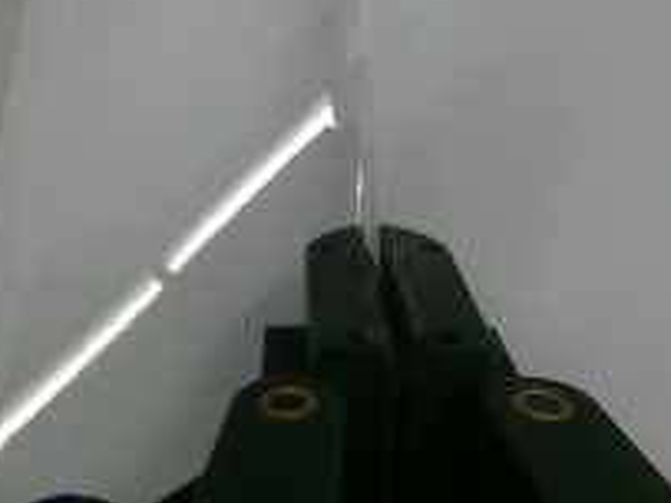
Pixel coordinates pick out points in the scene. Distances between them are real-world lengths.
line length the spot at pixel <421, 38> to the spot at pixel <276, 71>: 3.0 cm
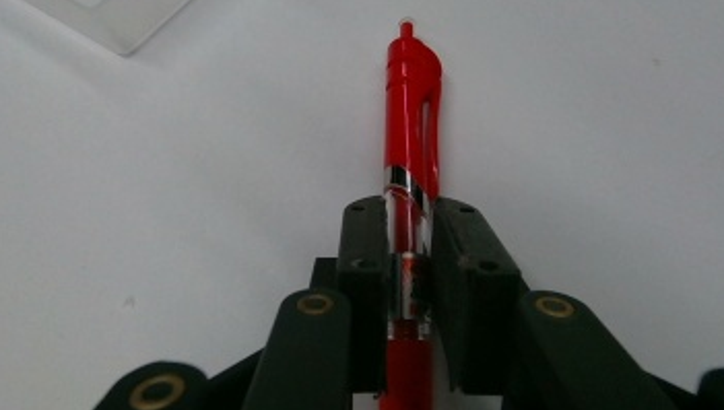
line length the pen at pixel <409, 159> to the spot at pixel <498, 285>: 3.7 cm
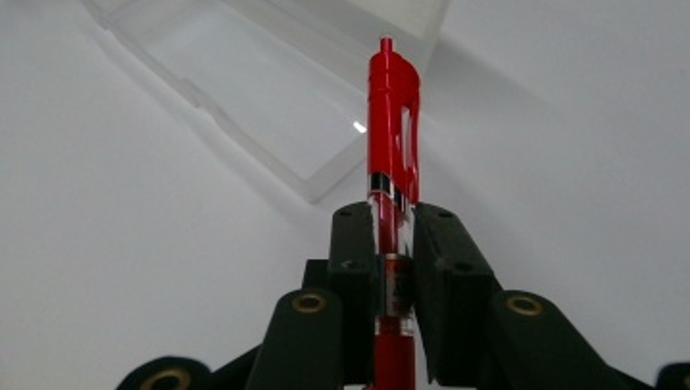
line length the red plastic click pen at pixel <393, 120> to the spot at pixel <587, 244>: 12.1 cm
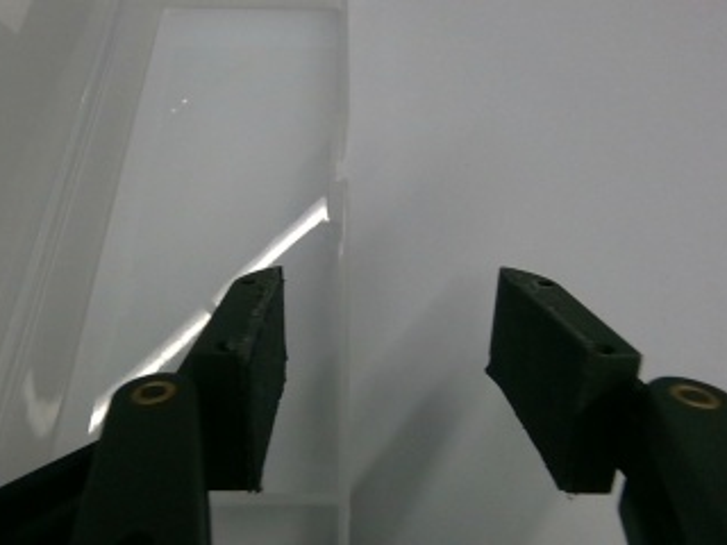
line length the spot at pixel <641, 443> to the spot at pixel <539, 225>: 9.3 cm
